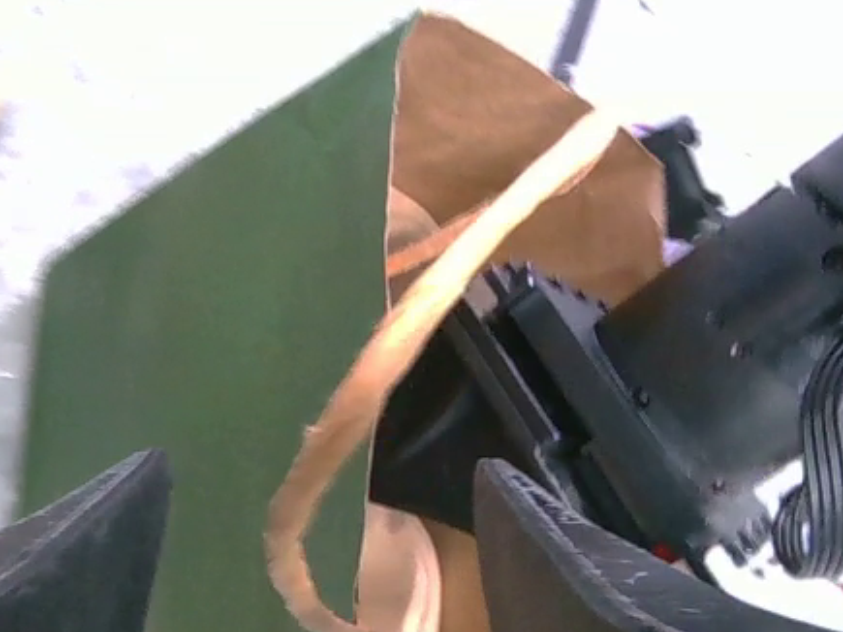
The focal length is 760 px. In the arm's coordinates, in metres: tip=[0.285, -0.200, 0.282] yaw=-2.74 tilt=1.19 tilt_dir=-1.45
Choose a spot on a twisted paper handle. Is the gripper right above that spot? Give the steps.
Twisted paper handle: at (392, 342)
Where the gripper would land: (23, 518)
Gap right in the image ~ -0.002 m
Gap up in the image ~ 0.020 m
Image right, in the arm's axes = (cos(yaw), sin(yaw)) = (cos(-2.74), sin(-2.74)) = (-0.920, -0.391)
Image up, in the arm's axes = (-sin(yaw), cos(yaw)) = (0.391, -0.920)
Move = gap right * image right + gap up * image up = -0.002 * (-0.920, -0.391) + 0.020 * (0.391, -0.920) = (0.010, -0.018) m
New position = tip + move = (0.285, -0.200) + (0.010, -0.018) = (0.295, -0.218) m
Distance to move = sqrt(0.010**2 + (-0.018)**2) = 0.021 m
Lined up (within 0.02 m)? 0.021 >= 0.02, so no
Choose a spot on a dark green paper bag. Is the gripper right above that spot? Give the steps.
Dark green paper bag: at (219, 400)
Where the gripper would land: (23, 518)
Gap right in the image ~ 0.005 m
Gap up in the image ~ 0.025 m
Image right, in the arm's axes = (cos(yaw), sin(yaw)) = (cos(-2.74), sin(-2.74)) = (-0.920, -0.391)
Image up, in the arm's axes = (-sin(yaw), cos(yaw)) = (0.391, -0.920)
Move = gap right * image right + gap up * image up = 0.005 * (-0.920, -0.391) + 0.025 * (0.391, -0.920) = (0.005, -0.025) m
New position = tip + move = (0.285, -0.200) + (0.005, -0.025) = (0.290, -0.225) m
Distance to move = sqrt(0.005**2 + (-0.025)**2) = 0.025 m
Lined up (within 0.02 m)? 0.025 >= 0.02, so no
